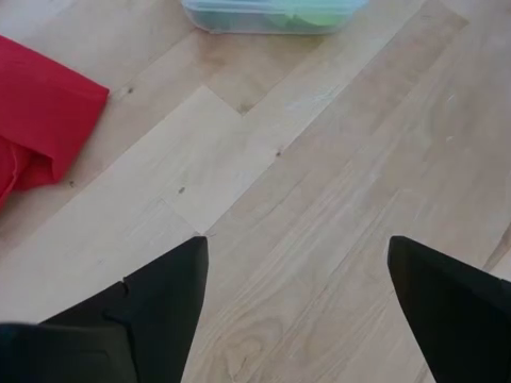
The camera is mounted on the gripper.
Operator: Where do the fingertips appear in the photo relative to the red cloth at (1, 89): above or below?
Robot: Below
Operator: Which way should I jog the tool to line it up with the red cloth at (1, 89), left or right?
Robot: Left
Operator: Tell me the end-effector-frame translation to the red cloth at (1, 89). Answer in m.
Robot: Left by 0.189 meters, up by 0.044 meters, forward by 0.140 meters
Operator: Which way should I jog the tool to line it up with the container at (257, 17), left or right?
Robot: Left
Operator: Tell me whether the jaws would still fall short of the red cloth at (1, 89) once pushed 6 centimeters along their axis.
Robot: Yes
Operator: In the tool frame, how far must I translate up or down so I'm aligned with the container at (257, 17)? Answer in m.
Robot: Up by 0.098 meters
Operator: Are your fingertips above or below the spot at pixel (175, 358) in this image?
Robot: Above
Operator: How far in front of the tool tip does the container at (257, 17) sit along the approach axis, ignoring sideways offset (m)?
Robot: ~0.230 meters
